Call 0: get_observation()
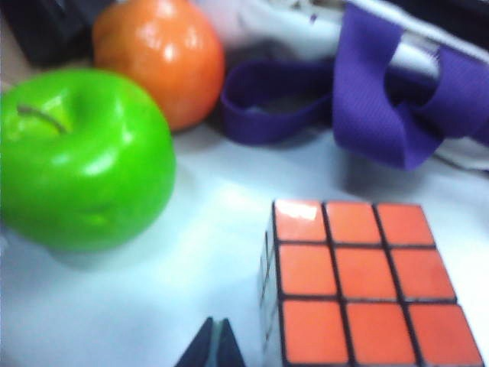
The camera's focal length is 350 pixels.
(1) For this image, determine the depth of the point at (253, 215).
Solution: 0.194 m
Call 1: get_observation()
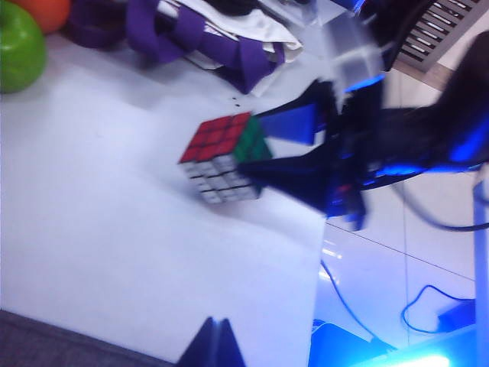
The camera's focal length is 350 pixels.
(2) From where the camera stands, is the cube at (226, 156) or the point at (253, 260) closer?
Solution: the cube at (226, 156)
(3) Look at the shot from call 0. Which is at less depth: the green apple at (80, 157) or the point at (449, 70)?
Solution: the green apple at (80, 157)
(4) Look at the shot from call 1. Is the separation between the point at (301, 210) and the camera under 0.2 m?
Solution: no
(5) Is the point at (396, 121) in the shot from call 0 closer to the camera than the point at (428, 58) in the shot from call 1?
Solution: yes
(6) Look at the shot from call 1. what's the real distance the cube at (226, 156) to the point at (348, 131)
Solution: 0.104 m
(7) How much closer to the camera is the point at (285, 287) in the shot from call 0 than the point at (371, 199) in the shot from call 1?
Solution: 1.382 m
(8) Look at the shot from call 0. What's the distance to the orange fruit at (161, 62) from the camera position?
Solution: 0.187 m
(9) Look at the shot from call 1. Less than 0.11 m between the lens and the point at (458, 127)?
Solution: no
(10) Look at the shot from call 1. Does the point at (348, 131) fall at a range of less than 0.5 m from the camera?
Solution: yes
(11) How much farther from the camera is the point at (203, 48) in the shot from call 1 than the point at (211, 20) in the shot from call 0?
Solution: 0.219 m
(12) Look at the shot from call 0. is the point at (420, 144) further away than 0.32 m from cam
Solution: no
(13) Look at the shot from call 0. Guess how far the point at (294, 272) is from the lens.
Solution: 0.111 m
